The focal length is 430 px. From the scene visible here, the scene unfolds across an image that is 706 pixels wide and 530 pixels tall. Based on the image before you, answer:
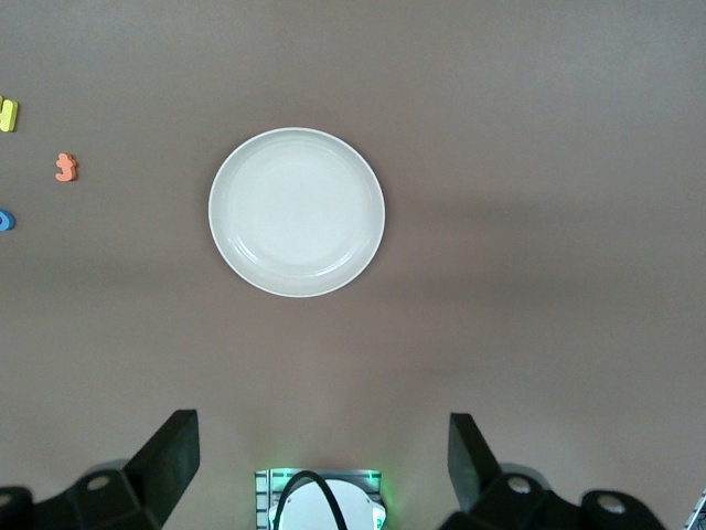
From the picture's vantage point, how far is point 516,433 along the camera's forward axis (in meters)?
0.659

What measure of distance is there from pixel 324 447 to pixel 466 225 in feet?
1.289

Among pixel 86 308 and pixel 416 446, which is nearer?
pixel 86 308

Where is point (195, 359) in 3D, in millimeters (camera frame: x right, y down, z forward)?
(-216, 125, 575)

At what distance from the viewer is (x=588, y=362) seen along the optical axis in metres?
0.616

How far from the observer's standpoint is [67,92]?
445 mm

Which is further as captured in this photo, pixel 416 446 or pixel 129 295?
pixel 416 446

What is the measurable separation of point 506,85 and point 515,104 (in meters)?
0.023

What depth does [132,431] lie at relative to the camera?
616mm

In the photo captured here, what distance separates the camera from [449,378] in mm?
612

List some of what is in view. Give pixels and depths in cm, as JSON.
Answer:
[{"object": "beige plate", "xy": [297, 212], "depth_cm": 50.2}]

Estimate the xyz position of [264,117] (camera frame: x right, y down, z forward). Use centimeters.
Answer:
(-10.0, -16.3, 46.5)

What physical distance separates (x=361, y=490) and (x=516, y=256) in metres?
0.435

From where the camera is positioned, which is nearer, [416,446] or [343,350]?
[343,350]

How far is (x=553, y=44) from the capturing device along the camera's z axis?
0.455 m

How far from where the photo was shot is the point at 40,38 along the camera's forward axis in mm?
425

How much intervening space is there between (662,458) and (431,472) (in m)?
0.386

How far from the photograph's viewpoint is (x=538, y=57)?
0.459 meters
